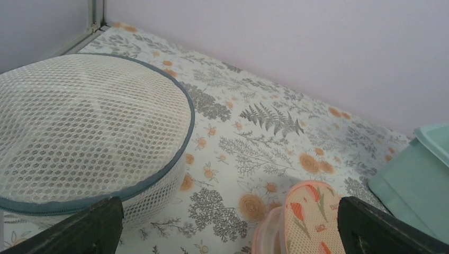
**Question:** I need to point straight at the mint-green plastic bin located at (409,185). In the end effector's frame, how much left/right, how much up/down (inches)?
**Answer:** 11.9 in right and 7.0 in down

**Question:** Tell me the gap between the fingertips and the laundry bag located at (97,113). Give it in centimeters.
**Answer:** approximately 12.0 cm

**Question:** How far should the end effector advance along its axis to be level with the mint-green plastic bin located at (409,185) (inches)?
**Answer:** approximately 9.3 in

